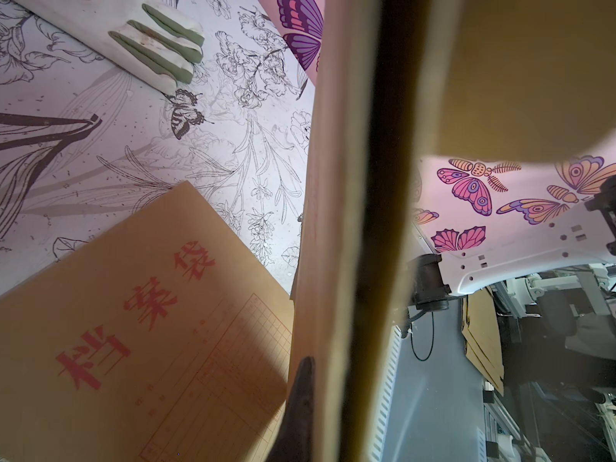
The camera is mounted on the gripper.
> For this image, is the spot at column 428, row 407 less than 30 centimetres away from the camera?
no
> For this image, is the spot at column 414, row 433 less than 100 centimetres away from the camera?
yes
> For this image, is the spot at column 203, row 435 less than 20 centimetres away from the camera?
no
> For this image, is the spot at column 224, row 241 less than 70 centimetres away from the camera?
yes
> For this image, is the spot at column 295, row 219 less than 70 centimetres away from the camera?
yes
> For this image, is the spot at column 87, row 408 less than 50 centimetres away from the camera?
yes
